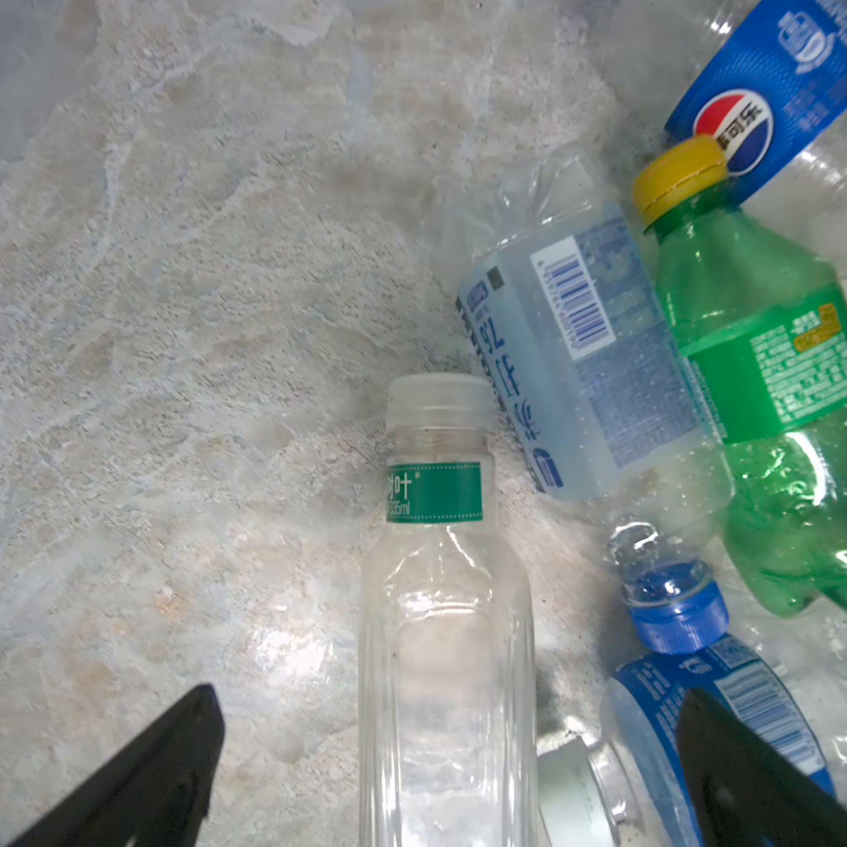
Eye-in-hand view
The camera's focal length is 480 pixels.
> To bring the green bottle located at (832, 527) toward the yellow cap located at (691, 169), should the gripper drag it rightward in the image?
No
> Suppose the lens faces north horizontally: is the green bottle located at (832, 527) more to the west or east of the image centre?
East
